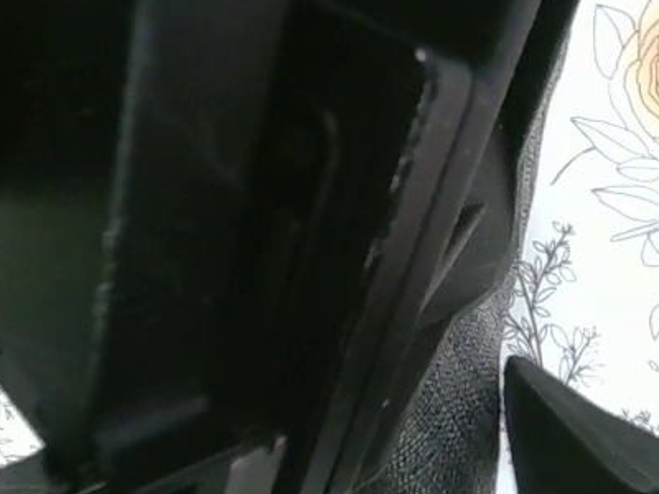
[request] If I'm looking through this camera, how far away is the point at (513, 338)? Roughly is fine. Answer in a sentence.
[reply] The picture puts the point at (513, 338) at a depth of 6 inches.
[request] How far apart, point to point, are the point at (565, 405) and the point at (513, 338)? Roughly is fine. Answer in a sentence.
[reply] Measured point to point, the point at (565, 405) and the point at (513, 338) are 2 inches apart.
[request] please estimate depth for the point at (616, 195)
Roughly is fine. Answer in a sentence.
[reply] The point at (616, 195) lies at roughly 6 inches from the camera.
